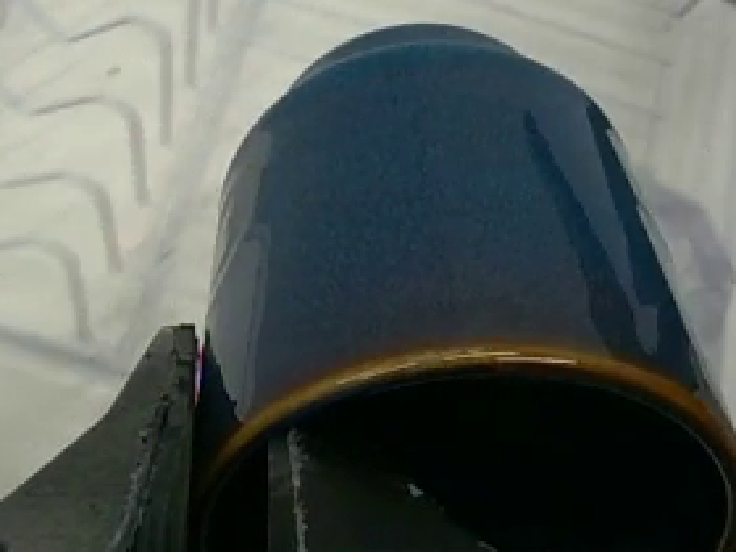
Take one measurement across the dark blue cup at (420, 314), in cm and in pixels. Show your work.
True size ≈ 5.5 cm
Opposite edges: (205, 349), (667, 274)
Size in pixels = √((667 - 205)² + (349 - 274)²) = 468 px
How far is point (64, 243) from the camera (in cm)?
42.6
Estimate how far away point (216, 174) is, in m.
0.444
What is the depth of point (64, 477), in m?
0.094
